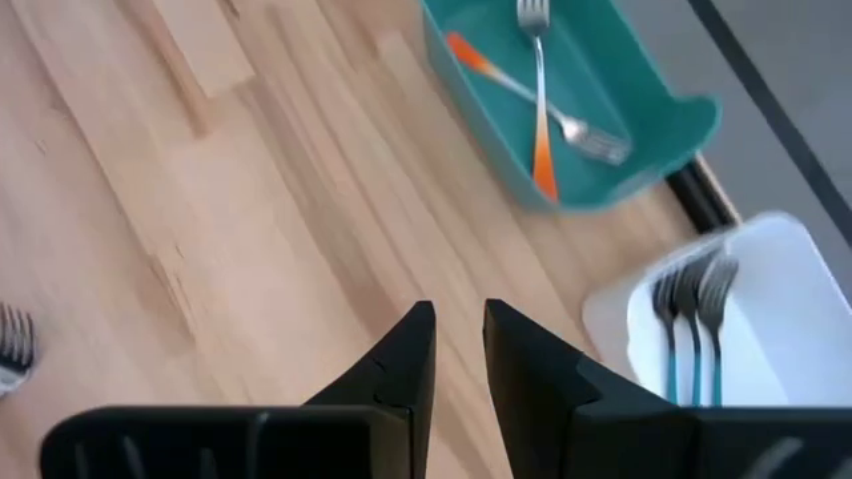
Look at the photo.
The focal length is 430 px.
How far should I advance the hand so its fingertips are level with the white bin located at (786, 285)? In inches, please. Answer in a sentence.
The white bin located at (786, 285) lies ahead of the gripper tips, along the gripper axis, by 6.9 inches.

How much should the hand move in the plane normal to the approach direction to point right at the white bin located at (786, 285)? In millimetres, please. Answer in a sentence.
To center the white bin located at (786, 285) on the tool axis, the gripper moves 245 millimetres to the right and 79 millimetres down.

